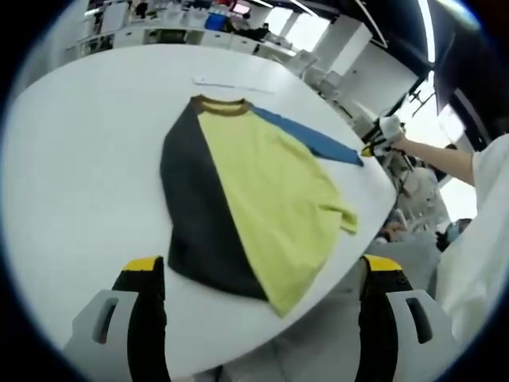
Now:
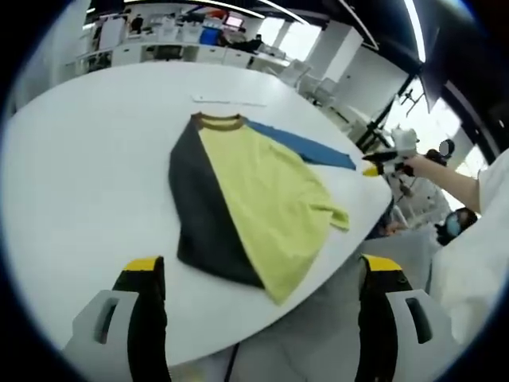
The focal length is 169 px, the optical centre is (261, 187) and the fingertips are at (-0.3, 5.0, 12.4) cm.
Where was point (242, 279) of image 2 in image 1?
[243, 291]
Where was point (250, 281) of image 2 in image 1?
[252, 293]
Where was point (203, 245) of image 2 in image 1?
[198, 249]
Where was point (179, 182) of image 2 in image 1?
[173, 173]
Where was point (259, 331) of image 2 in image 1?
[261, 345]
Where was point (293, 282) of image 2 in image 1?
[298, 293]
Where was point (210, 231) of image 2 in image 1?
[207, 233]
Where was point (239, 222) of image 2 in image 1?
[241, 222]
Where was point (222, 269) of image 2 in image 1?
[220, 279]
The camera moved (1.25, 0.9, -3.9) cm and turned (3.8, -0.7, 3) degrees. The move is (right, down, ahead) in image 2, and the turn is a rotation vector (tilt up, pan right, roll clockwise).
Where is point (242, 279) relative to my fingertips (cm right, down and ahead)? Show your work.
In image 1: (243, 291)
Lens distortion: too large to triangulate
Depth by eye: about 19.9 cm
Right of the camera: about -2.5 cm
Down from the camera: about 12.1 cm
Offset = (right, down, depth) - fingertips = (-2.5, 12.1, 19.9) - (-0.3, 5.0, 12.4) = (-2.2, 7.1, 7.5) cm
Would the fingertips close on that exact spot? no
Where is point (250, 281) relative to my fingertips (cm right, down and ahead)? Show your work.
In image 1: (252, 293)
Lens distortion: too large to triangulate
Depth by eye: about 20.2 cm
Right of the camera: about -1.4 cm
Down from the camera: about 12.6 cm
Offset = (right, down, depth) - fingertips = (-1.4, 12.6, 20.2) - (-0.3, 5.0, 12.4) = (-1.1, 7.6, 7.8) cm
Would the fingertips close on that exact spot? no
